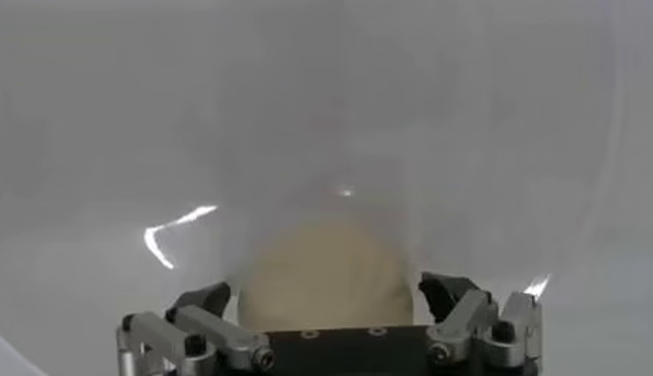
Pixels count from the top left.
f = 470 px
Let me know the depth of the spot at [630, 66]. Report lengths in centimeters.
24.9 cm

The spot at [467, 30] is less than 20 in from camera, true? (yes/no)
yes

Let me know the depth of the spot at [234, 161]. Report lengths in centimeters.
21.4 cm

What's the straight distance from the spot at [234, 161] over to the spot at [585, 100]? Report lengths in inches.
7.0 in

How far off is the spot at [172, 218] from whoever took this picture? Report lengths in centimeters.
21.2 cm

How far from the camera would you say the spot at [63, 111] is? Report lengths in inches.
7.7 in

